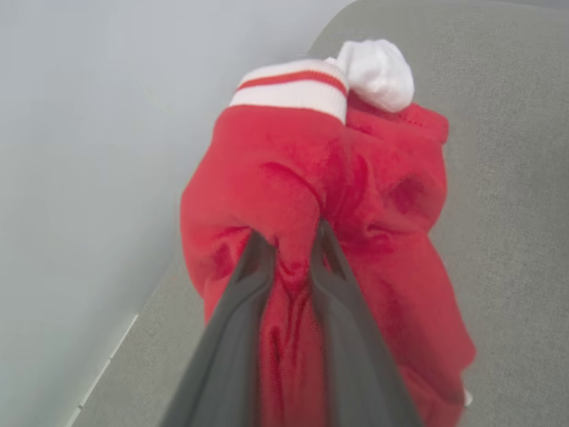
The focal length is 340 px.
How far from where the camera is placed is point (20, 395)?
523mm

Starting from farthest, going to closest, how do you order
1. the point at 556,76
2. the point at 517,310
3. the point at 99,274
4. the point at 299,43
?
the point at 299,43 > the point at 99,274 > the point at 556,76 > the point at 517,310

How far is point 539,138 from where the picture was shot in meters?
0.38

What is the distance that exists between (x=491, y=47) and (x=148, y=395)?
62.7 cm

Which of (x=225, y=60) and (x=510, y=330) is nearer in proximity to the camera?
(x=510, y=330)

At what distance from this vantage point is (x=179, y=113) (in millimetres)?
525

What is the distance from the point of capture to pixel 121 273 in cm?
56.9

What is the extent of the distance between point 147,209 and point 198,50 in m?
0.26

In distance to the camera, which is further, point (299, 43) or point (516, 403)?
point (299, 43)

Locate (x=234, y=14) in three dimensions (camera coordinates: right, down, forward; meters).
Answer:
(-0.079, -0.313, 0.521)

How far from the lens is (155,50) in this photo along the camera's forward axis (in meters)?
0.45

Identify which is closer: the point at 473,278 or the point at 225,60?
the point at 473,278

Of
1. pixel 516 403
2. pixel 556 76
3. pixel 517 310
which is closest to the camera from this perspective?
pixel 516 403

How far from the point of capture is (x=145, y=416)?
13.76 inches

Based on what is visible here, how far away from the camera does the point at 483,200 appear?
358 millimetres

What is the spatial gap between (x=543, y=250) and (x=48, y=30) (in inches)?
22.18

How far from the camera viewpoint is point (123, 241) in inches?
21.53

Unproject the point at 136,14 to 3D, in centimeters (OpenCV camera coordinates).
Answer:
(-18.3, -24.7, 41.7)

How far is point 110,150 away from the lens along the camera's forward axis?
46.7cm

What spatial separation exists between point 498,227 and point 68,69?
0.51m

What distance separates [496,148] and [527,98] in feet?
0.33

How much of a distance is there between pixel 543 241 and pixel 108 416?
0.49 metres

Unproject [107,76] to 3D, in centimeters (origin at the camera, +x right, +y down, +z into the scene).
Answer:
(-21.9, -17.1, 42.4)
